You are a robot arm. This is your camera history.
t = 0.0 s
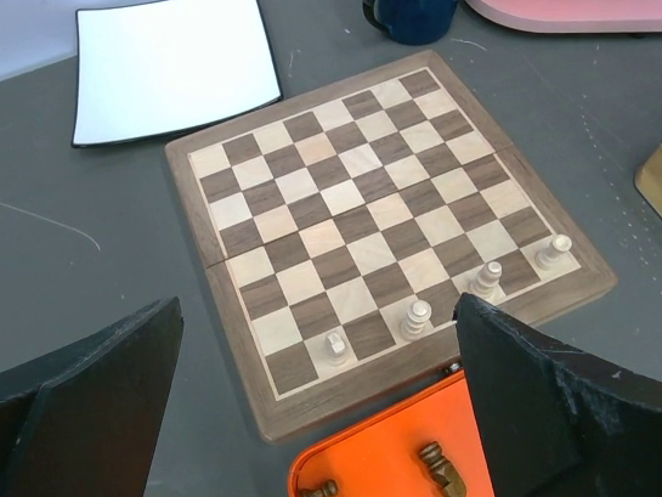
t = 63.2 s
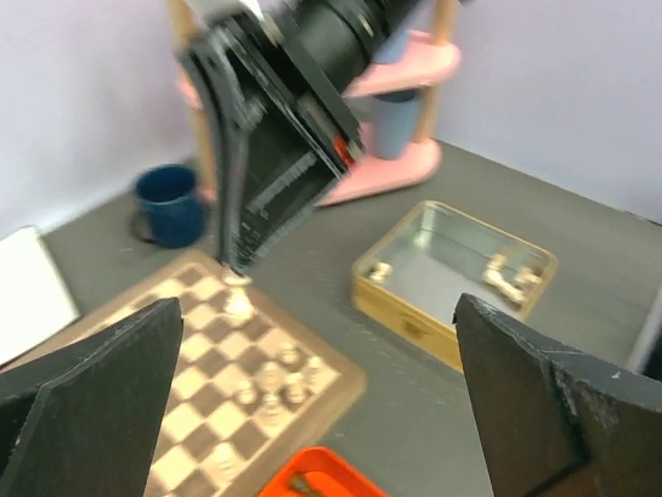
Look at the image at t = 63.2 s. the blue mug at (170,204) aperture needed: 8.9 cm
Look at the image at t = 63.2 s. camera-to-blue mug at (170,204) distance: 60.3 cm
